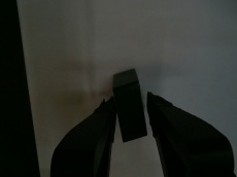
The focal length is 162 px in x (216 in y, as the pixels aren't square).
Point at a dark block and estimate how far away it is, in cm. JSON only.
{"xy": [129, 107], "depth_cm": 12.3}
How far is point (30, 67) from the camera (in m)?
0.16
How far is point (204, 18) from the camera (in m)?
0.15
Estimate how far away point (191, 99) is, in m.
0.17
